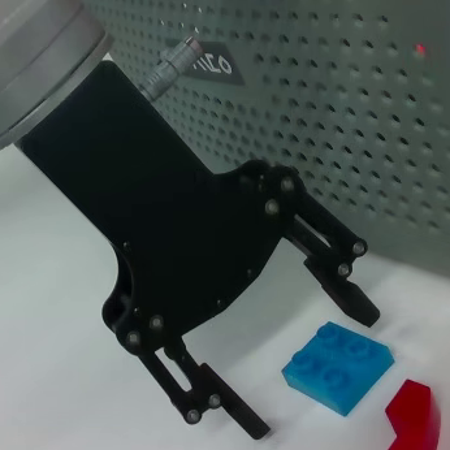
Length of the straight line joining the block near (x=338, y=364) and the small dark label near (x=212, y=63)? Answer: Just about 0.139 metres.
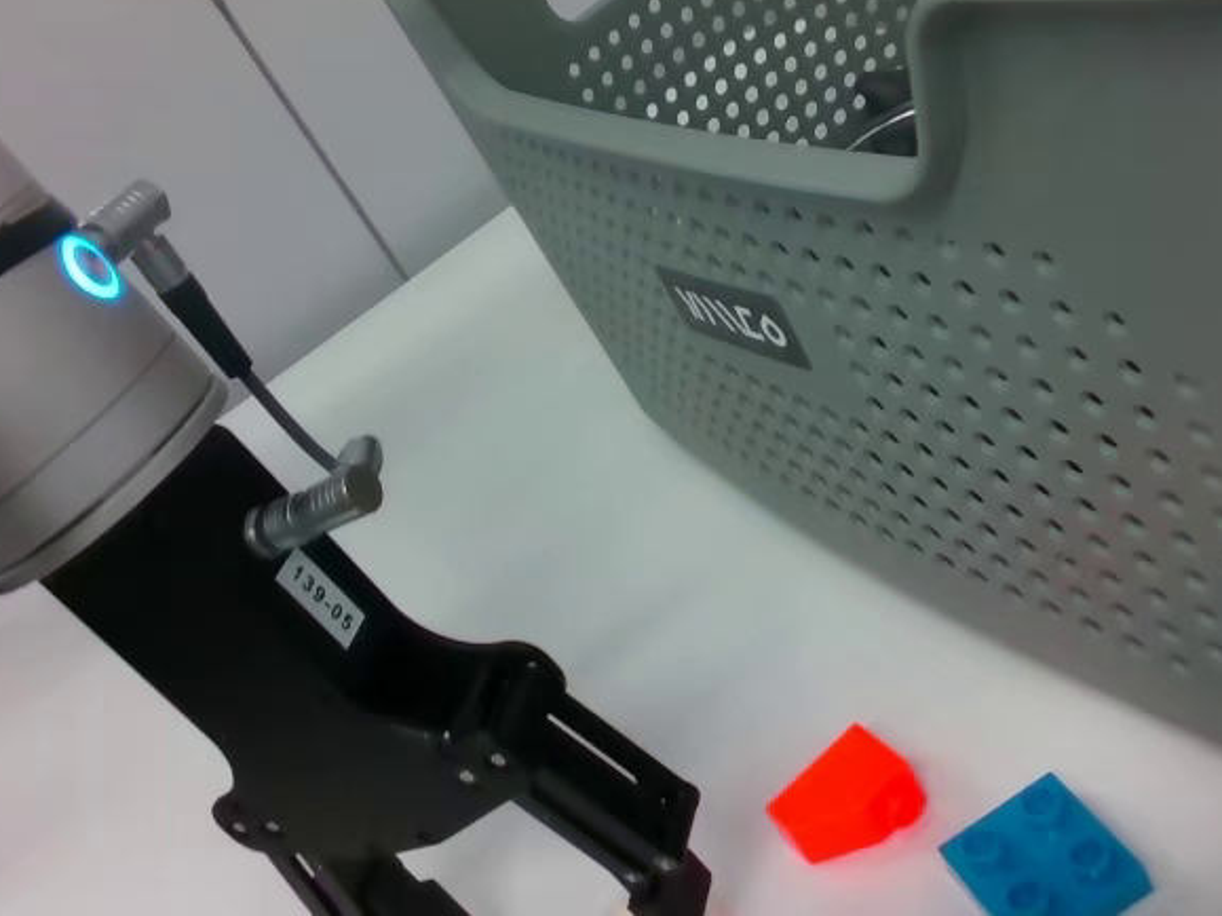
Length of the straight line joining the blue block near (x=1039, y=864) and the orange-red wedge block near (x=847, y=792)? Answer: Just about 0.045 metres.
